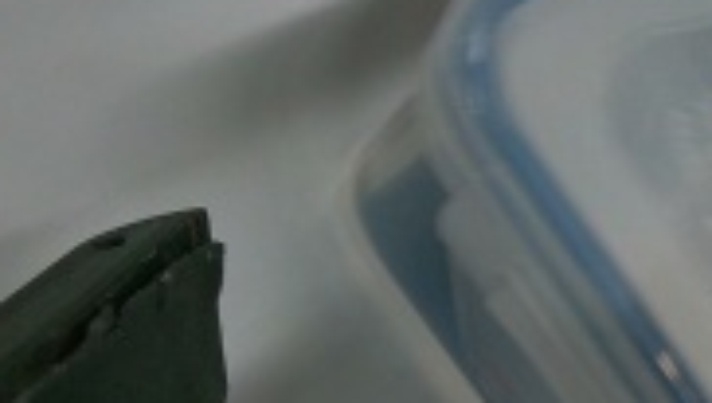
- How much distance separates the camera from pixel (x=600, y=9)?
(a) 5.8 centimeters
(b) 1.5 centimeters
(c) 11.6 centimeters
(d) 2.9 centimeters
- c
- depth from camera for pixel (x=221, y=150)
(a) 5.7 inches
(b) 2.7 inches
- a
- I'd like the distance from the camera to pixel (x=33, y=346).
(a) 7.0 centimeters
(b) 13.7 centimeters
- a
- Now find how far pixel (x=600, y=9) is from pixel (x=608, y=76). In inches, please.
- 0.4 inches
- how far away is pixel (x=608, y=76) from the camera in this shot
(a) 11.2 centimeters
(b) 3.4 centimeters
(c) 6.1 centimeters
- a
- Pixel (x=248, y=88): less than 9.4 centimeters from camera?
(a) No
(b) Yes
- a
